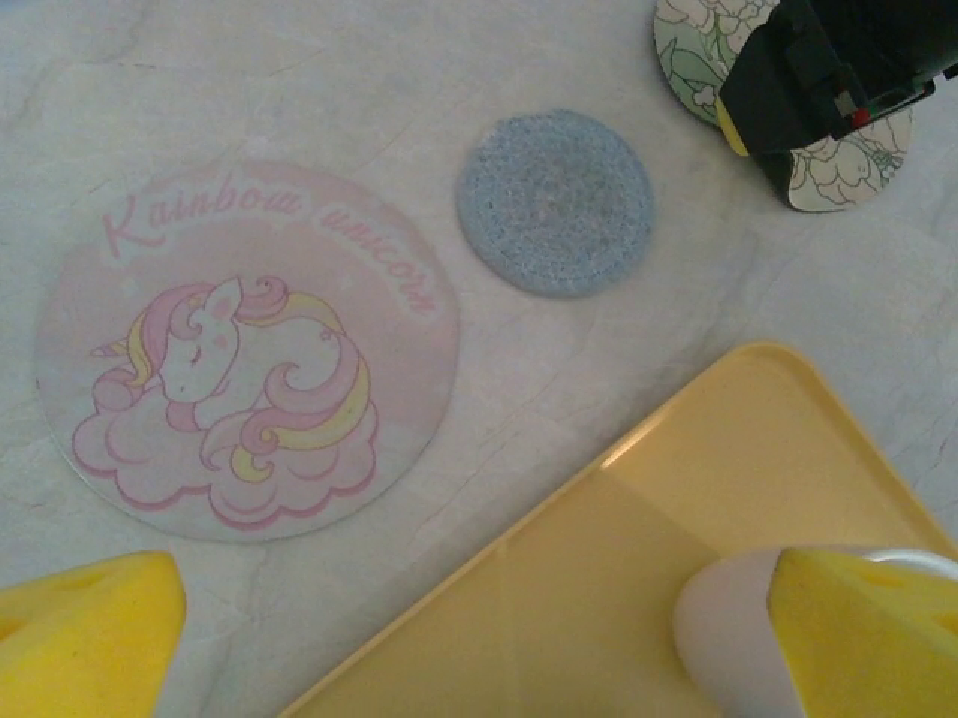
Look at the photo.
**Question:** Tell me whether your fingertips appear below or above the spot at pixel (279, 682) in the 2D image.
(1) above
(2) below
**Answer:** 1

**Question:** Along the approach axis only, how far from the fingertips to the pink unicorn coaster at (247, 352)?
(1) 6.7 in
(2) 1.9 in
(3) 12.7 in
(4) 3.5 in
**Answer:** 1

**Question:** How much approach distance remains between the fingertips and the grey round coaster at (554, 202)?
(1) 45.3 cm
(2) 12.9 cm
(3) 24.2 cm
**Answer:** 3

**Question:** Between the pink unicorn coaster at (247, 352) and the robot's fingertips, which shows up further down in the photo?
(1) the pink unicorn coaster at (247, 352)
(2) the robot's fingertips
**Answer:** 2

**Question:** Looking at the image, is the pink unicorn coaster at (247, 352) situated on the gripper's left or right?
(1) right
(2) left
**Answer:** 2

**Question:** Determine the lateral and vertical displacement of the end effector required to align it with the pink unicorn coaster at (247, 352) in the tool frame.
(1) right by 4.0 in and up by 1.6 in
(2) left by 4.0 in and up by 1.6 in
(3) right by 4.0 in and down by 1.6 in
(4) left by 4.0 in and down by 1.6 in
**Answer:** 4

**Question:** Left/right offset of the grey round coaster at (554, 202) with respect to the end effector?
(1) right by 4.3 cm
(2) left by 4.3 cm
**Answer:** 1

